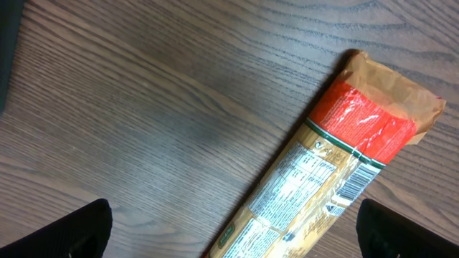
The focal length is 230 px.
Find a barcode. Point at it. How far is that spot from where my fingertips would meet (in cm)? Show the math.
Where the fingertips would meet: pixel (227, 211), depth ≈ 9.5 cm
Barcode: pixel (363, 175), depth ≈ 20.1 cm
Ahead = object depth - fingertip depth = 20.1 - 9.5 = 10.6 cm
Right of the fingertips ≈ 11.8 cm
Down from the fingertips ≈ 0.6 cm
Distance = √(ahead² + right² + down²) = √(10.6² + 11.8² + 0.6²) = 15.9 cm
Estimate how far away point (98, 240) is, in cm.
8.4
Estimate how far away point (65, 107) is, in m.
0.22
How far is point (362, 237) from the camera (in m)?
0.09
